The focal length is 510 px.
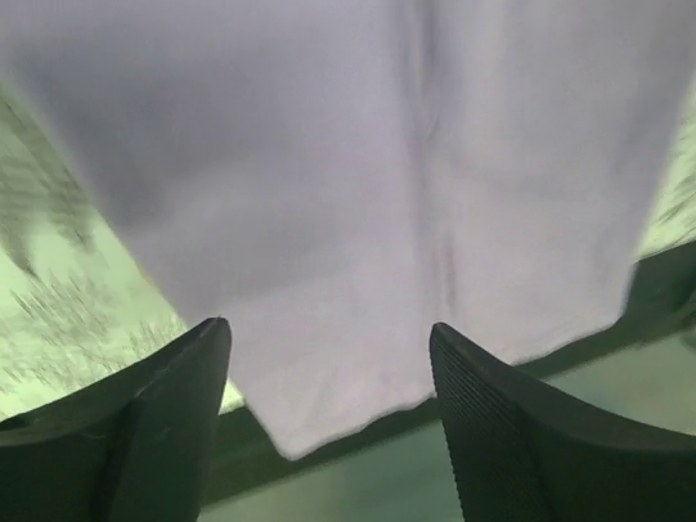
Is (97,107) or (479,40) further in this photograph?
(479,40)

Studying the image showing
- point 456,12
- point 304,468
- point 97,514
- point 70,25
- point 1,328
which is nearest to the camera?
point 97,514

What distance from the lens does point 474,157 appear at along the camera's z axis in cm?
21.0

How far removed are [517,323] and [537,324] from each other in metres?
0.017

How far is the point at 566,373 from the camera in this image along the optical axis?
0.407 metres

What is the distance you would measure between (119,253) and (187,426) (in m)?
0.098

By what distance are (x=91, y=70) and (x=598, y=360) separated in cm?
41.1

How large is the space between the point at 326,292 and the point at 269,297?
27 millimetres

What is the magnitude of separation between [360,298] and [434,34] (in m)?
0.128

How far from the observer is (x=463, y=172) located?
0.214 metres

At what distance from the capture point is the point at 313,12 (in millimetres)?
147

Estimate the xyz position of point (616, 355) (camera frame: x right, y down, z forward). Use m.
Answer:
(0.220, 0.077, 0.416)

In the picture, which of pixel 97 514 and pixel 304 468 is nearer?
pixel 97 514

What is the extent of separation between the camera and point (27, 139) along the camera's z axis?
0.471 ft

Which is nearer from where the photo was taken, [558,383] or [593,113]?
[593,113]

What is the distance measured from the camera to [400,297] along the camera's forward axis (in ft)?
0.858

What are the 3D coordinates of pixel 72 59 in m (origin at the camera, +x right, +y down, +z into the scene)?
(-0.074, -0.054, 0.133)

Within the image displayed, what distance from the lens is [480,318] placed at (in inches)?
11.91

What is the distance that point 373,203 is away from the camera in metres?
0.208

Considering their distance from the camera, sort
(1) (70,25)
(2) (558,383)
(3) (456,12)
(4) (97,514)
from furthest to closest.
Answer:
(2) (558,383) → (3) (456,12) → (1) (70,25) → (4) (97,514)

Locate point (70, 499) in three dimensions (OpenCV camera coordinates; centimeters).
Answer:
(-3.4, 2.9, 6.0)

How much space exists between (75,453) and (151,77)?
0.115 metres

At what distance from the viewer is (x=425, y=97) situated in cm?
18.1
